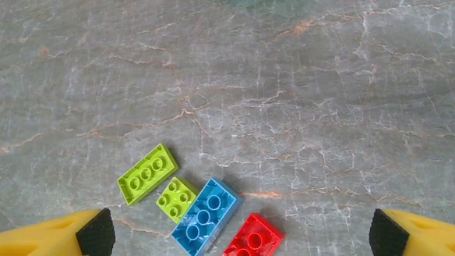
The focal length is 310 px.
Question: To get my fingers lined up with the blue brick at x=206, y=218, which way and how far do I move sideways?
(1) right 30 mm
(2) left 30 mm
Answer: 2

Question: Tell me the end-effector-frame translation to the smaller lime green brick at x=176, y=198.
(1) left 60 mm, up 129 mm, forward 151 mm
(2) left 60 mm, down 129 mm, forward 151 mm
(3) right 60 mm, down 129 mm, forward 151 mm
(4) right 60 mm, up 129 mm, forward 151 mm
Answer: 2

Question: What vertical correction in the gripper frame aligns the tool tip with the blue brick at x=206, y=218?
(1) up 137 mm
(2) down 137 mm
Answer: 2

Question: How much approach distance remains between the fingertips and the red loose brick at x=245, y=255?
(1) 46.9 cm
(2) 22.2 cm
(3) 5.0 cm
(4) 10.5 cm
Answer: 4

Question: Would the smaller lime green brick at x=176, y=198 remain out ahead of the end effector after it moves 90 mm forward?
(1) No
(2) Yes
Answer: 2

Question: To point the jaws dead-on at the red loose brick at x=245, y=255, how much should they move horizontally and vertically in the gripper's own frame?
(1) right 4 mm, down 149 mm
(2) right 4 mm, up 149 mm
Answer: 1

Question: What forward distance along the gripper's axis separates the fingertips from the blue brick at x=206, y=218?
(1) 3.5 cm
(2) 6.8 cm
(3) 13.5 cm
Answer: 3

